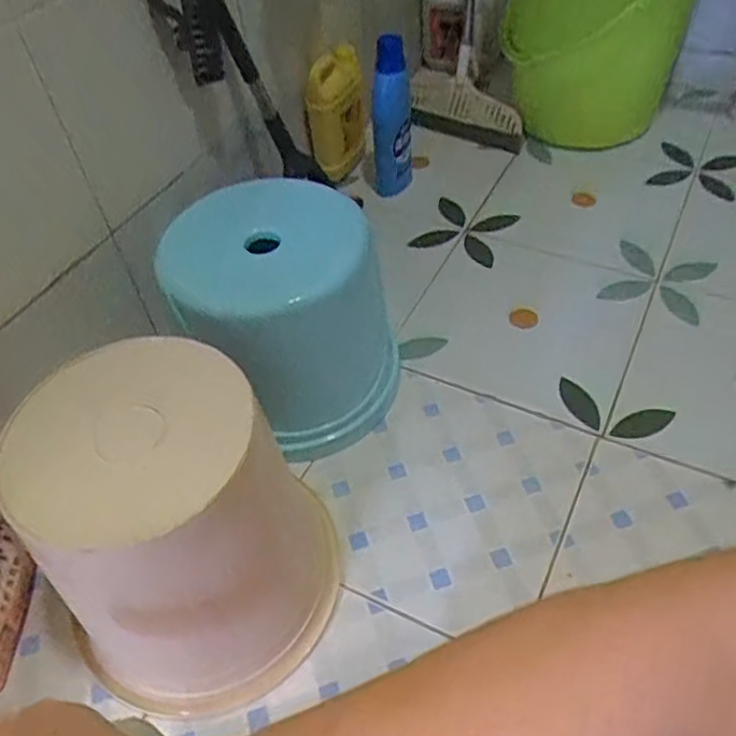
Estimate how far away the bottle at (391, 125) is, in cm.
111.1
